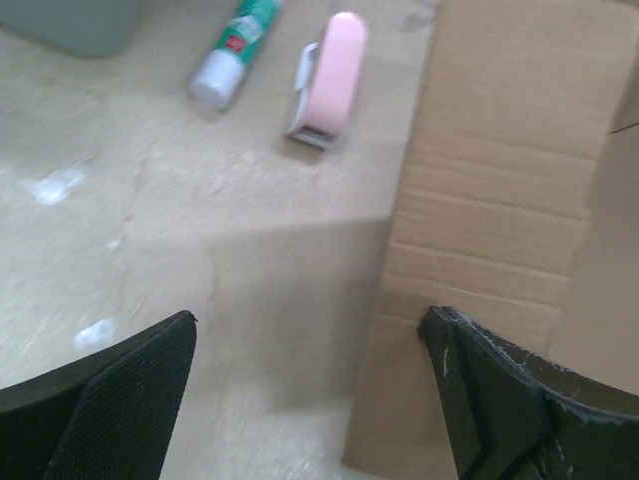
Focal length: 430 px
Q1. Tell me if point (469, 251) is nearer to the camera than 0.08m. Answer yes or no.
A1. no

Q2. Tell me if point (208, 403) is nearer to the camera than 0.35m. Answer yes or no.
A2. yes

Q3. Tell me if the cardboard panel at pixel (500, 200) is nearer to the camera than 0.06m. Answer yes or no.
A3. no

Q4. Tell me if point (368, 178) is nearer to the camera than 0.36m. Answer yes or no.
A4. yes

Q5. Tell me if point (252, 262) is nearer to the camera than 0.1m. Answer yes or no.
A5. no

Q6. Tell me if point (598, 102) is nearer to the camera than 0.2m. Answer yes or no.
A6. yes

